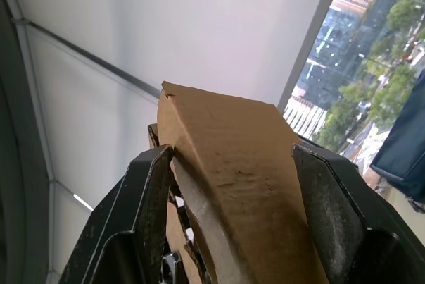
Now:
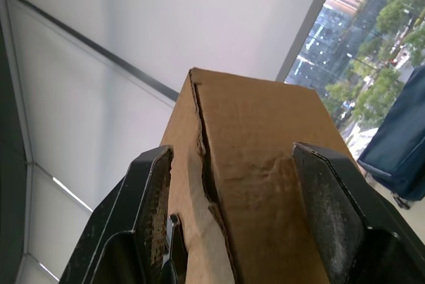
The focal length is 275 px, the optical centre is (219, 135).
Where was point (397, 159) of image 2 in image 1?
[409, 163]
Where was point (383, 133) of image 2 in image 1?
[394, 137]
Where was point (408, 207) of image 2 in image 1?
[424, 211]
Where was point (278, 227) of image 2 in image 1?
on the gripper
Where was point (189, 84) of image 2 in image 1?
moved
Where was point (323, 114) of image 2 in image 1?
moved
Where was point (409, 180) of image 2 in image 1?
[422, 184]
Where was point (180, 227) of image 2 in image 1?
moved
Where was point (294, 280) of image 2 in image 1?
on the gripper
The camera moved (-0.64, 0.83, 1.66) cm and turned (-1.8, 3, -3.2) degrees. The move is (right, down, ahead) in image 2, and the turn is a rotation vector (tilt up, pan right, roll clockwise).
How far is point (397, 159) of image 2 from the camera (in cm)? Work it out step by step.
Same point in image 1: (409, 163)
Lens distortion: small
Corrected for the turn = (409, 163) rotated by (1.8, -3, 3.2) degrees = (386, 163)
Shift in x = 386 - 397 = -11 px
Pixels from centre = 386 - 219 = 167 px
Depth = (focal length * move right - pixels from centre * move ahead) / shift = (275 * (-0.64) - 167 * 1.66) / (-11) = (-176 - 277.22) / (-11) = -453.22 / (-11) = 41.2 cm
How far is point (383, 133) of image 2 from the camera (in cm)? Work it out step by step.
Same point in image 1: (394, 137)
Lens distortion: small
Corrected for the turn = (394, 137) rotated by (1.8, -3, 3.2) degrees = (374, 138)
Shift in x = 374 - 383 = -9 px, too small to triangulate
Depth: about 48.5 cm
